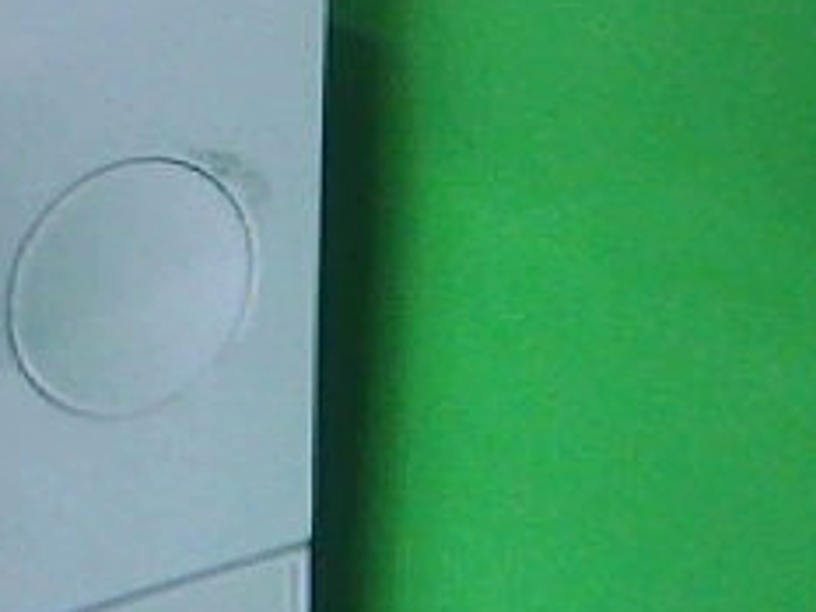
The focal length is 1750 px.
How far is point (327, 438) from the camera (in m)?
0.267
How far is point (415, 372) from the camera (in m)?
0.243
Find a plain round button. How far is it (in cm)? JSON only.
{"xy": [138, 292], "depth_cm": 22.4}
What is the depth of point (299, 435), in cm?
24.6
